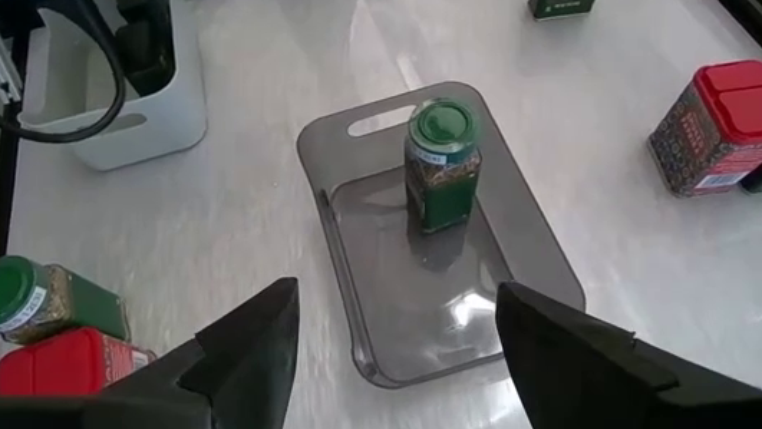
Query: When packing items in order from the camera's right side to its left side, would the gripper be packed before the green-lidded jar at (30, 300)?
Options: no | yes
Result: yes
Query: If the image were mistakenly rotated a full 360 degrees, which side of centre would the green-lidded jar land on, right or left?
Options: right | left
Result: left
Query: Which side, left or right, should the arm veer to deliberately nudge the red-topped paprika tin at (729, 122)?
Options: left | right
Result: right
